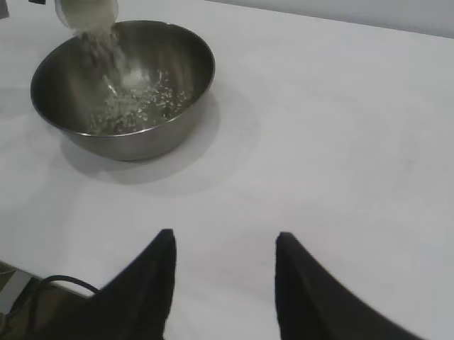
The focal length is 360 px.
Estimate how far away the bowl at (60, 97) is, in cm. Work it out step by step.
True size ≈ 15.2 cm
Edge pixels: (45, 59), (201, 111)
Apparent size = √((201 - 45)² + (111 - 59)²) = 164 px
Distance from the camera = focal length · true size / apparent size = 360 · 15.2 / 164 = 33.4 cm
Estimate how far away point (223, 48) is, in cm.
44.3
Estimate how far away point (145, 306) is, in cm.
7.9
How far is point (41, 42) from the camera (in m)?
0.461
